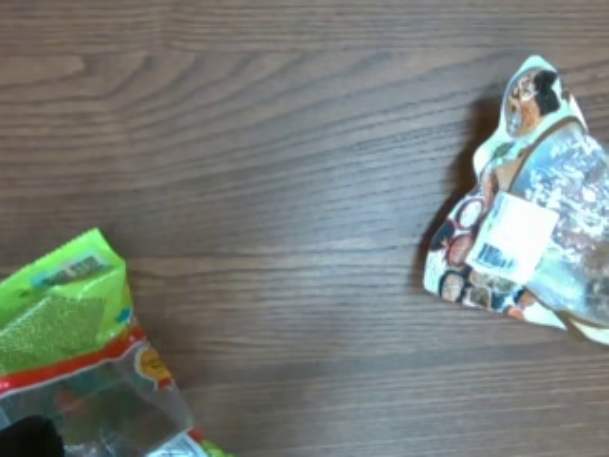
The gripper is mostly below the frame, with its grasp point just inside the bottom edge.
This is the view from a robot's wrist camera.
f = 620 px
gripper advance to level with the snack bag at (44, 355) - 0.18 metres.
the snack bag at (44, 355) left or right of hand - Left.
fingertip-to-packet at (569, 244) lateral offset - Right by 0.11 metres.
lateral correction for the white barcode label at (518, 225) - Right.
